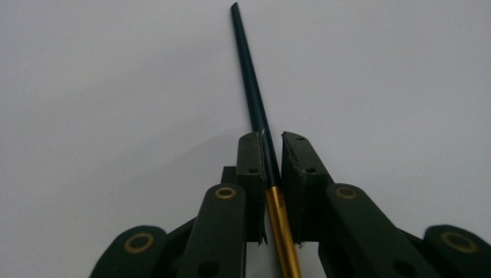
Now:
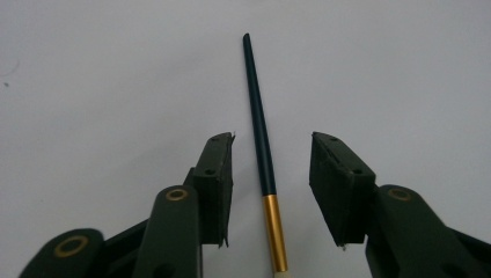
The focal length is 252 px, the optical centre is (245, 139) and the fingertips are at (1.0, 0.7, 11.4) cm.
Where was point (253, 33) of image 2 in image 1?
[244, 5]
